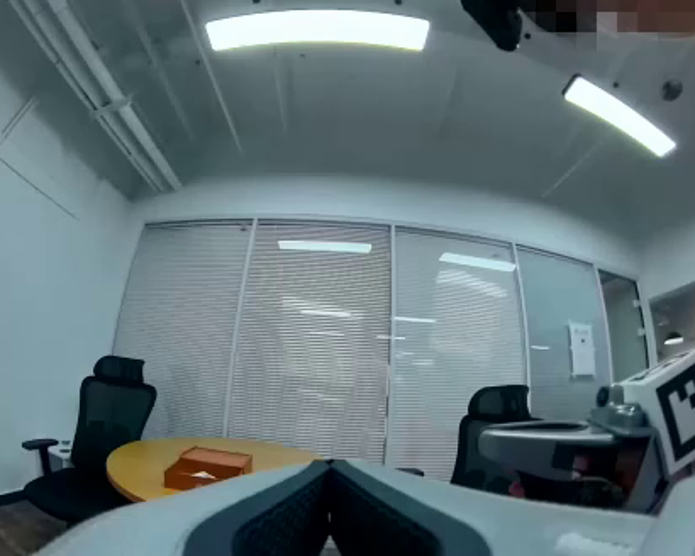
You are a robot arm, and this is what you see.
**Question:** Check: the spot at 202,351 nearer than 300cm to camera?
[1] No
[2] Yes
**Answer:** 2

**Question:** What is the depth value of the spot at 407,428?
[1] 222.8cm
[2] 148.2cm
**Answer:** 2

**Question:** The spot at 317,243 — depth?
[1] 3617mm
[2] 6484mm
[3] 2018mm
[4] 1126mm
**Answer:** 3

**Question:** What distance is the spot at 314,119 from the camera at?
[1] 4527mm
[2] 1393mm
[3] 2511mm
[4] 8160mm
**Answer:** 3

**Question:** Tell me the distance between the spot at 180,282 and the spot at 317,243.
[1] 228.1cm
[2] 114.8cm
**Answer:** 2

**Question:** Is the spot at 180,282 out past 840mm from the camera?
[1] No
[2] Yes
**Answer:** 2

